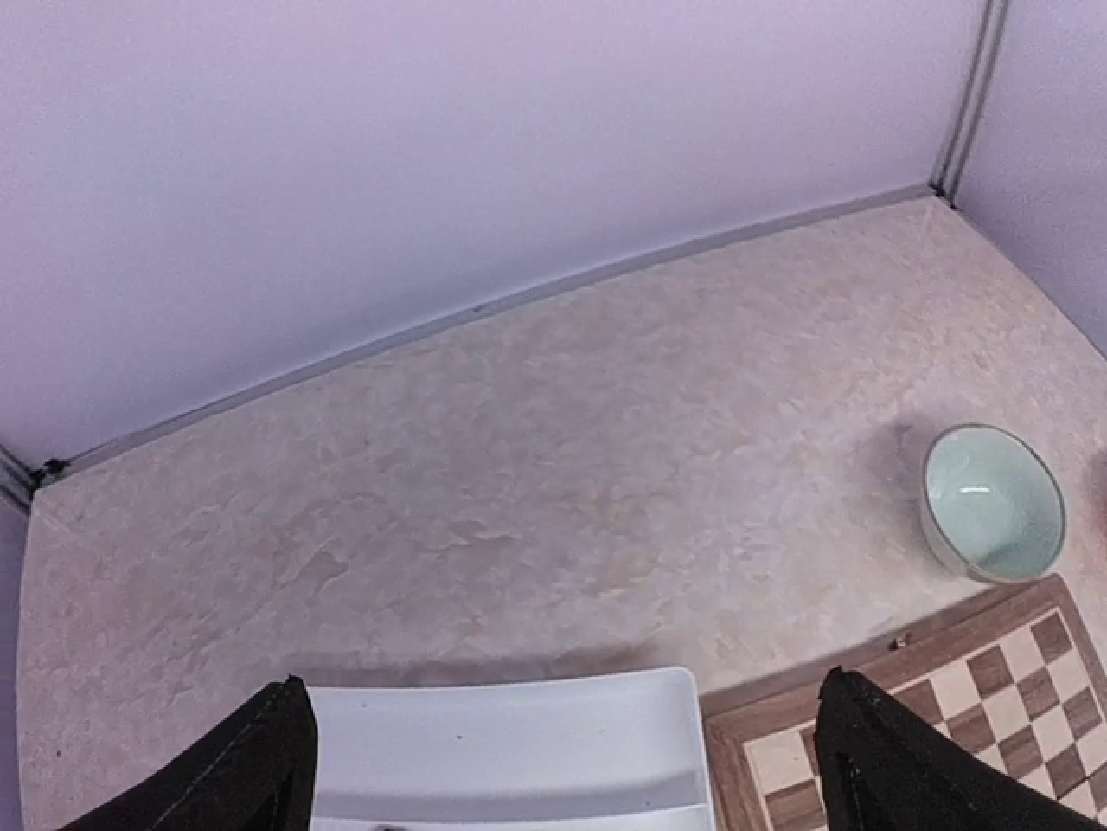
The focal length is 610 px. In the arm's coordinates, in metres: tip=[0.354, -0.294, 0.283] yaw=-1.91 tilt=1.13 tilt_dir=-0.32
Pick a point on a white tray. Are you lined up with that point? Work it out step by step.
White tray: at (601, 752)
Spot straight below the gripper: (587, 797)
Offset right in the picture ≈ 0.009 m
Offset up in the picture ≈ 0.028 m
Picture right, in the arm's axes = (cos(yaw), sin(yaw)) = (cos(-1.91), sin(-1.91)) = (-0.333, -0.943)
Picture up, in the arm's axes = (-sin(yaw), cos(yaw)) = (0.943, -0.333)
Move = offset right · picture right + offset up · picture up = 0.009 · (-0.333, -0.943) + 0.028 · (0.943, -0.333) = (0.023, -0.018) m
Target = tip + move = (0.354, -0.294) + (0.023, -0.018) = (0.377, -0.312) m
Length of the move = √(0.023² + (-0.018)²) = 0.029 m
Lined up (within 0.02 m)? 0.029 ≥ 0.02, so no
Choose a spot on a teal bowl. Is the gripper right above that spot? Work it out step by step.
Teal bowl: at (993, 506)
Spot straight below the gripper: (587, 797)
Offset right in the picture ≈ 0.303 m
Offset up in the picture ≈ 0.149 m
Picture right, in the arm's axes = (cos(yaw), sin(yaw)) = (cos(-1.91), sin(-1.91)) = (-0.333, -0.943)
Picture up, in the arm's axes = (-sin(yaw), cos(yaw)) = (0.943, -0.333)
Move = offset right · picture right + offset up · picture up = 0.303 · (-0.333, -0.943) + 0.149 · (0.943, -0.333) = (0.040, -0.335) m
Target = tip + move = (0.354, -0.294) + (0.040, -0.335) = (0.394, -0.629) m
Length of the move = √(0.040² + (-0.335)²) = 0.337 m
Lined up (within 0.02 m)? 0.337 ≥ 0.02, so no
